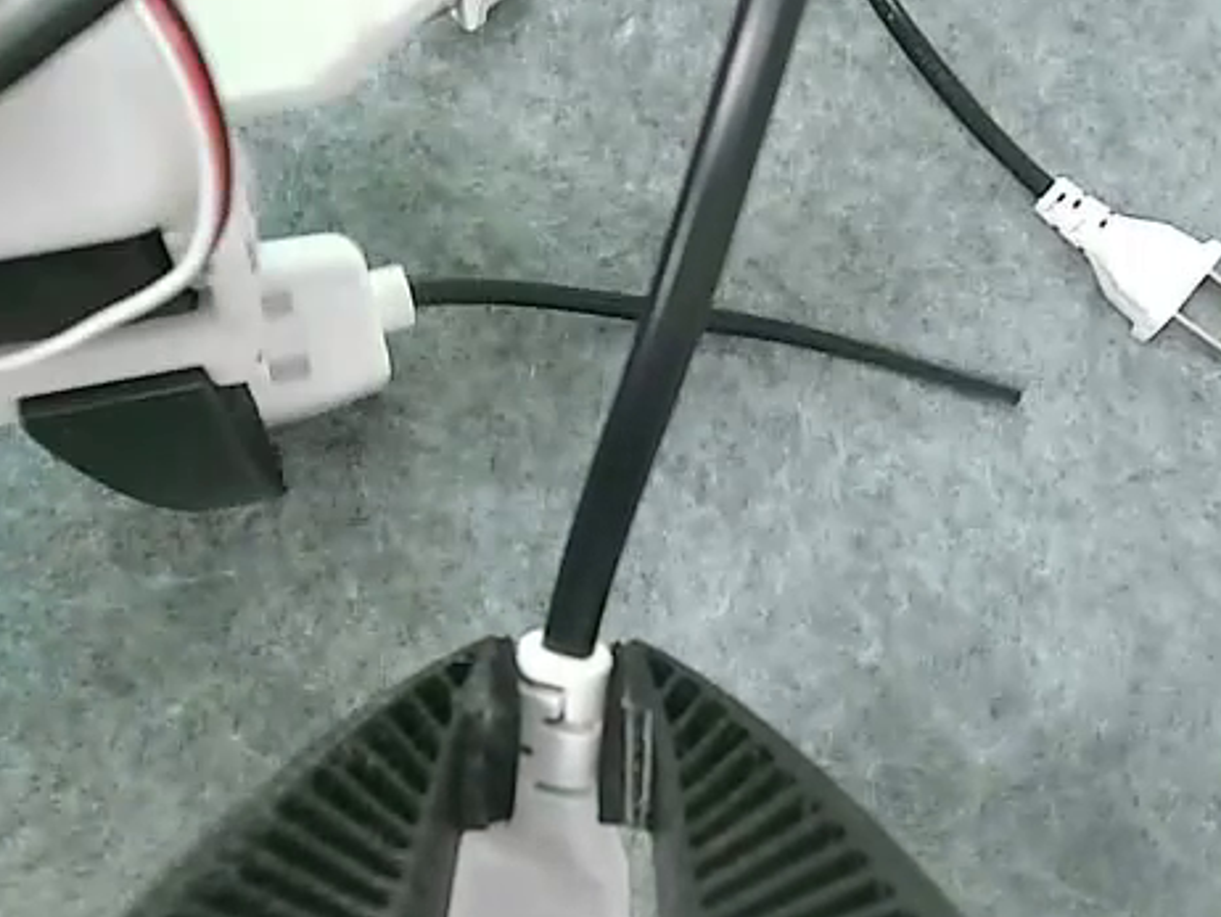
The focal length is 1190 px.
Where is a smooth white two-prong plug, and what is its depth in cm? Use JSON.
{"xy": [1153, 268], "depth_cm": 26.0}
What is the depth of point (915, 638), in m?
0.245
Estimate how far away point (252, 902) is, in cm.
9.0
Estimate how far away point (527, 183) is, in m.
0.254
